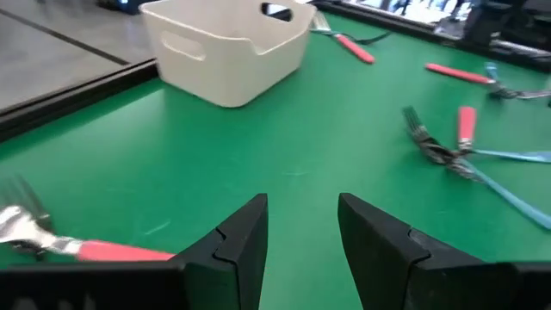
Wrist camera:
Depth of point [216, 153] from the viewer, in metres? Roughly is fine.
Around 0.26 metres.
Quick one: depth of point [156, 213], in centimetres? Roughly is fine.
That's 20 centimetres.
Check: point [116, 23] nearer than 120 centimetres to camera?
No.
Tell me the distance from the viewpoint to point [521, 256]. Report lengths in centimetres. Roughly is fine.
21 centimetres or so.
